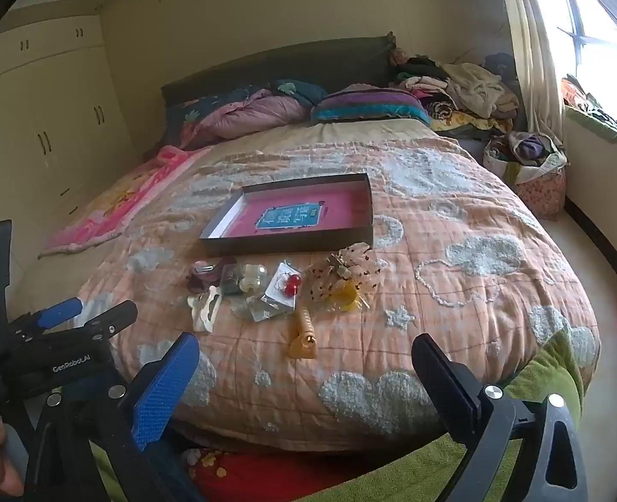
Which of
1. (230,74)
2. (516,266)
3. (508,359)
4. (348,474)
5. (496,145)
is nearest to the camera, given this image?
(508,359)

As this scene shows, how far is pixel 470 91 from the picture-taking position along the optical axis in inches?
48.88

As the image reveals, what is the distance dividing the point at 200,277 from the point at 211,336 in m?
0.102

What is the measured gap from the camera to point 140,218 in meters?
0.711

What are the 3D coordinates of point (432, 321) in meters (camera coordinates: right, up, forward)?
(0.148, -0.083, 0.278)

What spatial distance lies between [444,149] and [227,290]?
776mm

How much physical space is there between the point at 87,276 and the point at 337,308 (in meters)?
0.625

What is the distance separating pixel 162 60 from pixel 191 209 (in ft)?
8.206

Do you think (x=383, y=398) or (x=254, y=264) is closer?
(x=383, y=398)

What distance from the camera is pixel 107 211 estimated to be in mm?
854

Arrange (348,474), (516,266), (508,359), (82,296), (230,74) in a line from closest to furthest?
(508,359) < (348,474) < (516,266) < (82,296) < (230,74)

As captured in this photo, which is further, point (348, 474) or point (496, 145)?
point (496, 145)

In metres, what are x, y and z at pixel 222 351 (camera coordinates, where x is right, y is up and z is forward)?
(-0.109, -0.126, 0.300)

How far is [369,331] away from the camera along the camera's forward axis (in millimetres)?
288

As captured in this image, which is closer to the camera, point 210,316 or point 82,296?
point 210,316

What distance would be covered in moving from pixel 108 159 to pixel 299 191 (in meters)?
2.709

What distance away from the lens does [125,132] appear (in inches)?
88.66

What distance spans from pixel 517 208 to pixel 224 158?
1.022 m

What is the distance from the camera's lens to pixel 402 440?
0.766 ft

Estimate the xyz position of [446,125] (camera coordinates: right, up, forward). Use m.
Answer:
(0.902, 0.830, 1.395)

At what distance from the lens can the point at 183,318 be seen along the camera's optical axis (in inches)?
13.75

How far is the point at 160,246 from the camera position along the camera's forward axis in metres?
0.527

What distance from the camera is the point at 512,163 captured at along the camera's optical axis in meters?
1.087
